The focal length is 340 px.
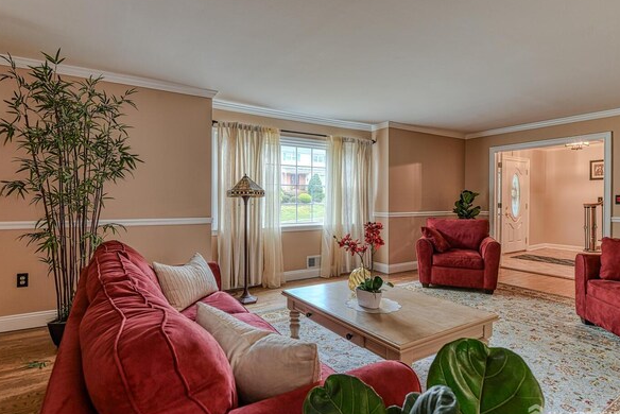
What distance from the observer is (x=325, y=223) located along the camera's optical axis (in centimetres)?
498

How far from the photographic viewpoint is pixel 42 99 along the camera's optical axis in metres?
2.42

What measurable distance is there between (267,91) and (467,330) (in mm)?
3042

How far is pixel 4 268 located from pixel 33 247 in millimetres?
262

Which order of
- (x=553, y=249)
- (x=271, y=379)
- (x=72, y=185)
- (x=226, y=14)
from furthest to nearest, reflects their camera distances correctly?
(x=553, y=249) → (x=72, y=185) → (x=226, y=14) → (x=271, y=379)

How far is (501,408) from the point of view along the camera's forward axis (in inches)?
24.5

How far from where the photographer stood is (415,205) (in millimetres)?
5727

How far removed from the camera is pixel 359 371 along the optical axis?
1.03m

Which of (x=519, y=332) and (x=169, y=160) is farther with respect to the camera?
(x=169, y=160)

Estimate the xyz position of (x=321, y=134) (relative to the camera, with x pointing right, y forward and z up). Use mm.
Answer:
(160, 5027, 1078)

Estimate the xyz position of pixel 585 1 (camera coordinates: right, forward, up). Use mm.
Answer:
(1667, 2107, 1244)

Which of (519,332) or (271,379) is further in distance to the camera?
(519,332)

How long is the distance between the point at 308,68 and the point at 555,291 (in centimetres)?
404

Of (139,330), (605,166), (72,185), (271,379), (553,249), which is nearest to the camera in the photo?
(139,330)

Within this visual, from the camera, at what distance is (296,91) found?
12.4 feet

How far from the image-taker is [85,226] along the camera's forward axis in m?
2.81

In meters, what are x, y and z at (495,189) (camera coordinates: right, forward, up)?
(3.23, 5.99, 0.30)

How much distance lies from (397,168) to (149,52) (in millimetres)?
3895

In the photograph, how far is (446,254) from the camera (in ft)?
14.5

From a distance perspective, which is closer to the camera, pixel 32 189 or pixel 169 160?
pixel 32 189

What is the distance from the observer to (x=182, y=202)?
3643 millimetres

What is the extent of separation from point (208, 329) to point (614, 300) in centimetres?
324

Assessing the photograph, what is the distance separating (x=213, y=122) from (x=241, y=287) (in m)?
2.08
